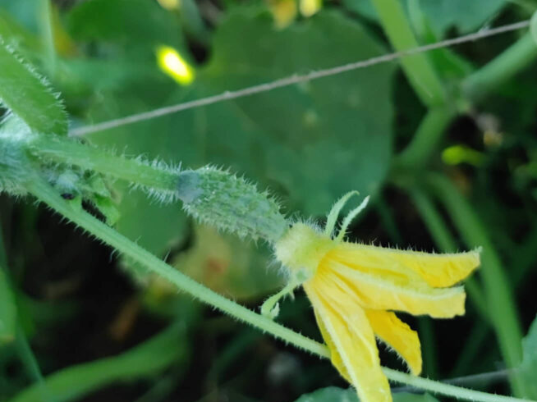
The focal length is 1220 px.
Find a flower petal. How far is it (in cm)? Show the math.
Location: (409, 262)
Opposite edges: (328, 253), (475, 268)
Size in pixels = √((475 - 328)² + (268 - 253)²) = 148 px
Physical size ≈ 3.2 cm
Distance from the camera = focal length × physical size / size in pixels = 1220 × 3.2 / 148 = 26.4 cm
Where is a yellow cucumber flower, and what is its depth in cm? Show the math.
Location: (369, 299)
Opposite edges: (309, 224), (420, 368)
Size in pixels = √((420 - 309)² + (368 - 224)²) = 182 px
Physical size ≈ 3.9 cm
Distance from the camera = focal length × physical size / size in pixels = 1220 × 3.9 / 182 = 26.1 cm
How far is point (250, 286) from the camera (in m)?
0.366
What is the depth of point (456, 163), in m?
0.402
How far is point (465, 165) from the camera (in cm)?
41.2
